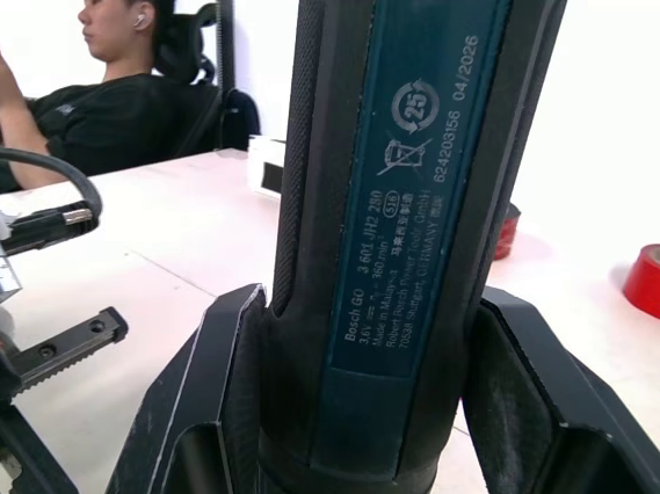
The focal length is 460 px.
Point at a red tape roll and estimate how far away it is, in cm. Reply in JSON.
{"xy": [643, 289], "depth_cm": 43.4}
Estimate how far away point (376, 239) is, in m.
0.07
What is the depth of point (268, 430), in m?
0.09
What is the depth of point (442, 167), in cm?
6.2
